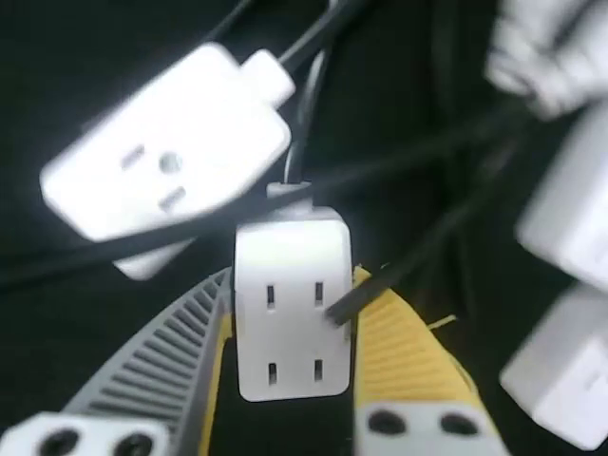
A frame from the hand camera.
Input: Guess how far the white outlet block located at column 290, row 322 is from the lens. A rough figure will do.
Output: 12 cm from the camera.
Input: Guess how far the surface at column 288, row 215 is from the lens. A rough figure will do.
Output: 13 cm from the camera.
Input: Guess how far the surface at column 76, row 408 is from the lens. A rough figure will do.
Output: 8 cm from the camera.
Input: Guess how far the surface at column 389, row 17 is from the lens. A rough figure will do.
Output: 13 cm from the camera.
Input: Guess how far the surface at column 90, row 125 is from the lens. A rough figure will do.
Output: 13 cm from the camera.
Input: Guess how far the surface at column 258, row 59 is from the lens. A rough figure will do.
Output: 12 cm from the camera.
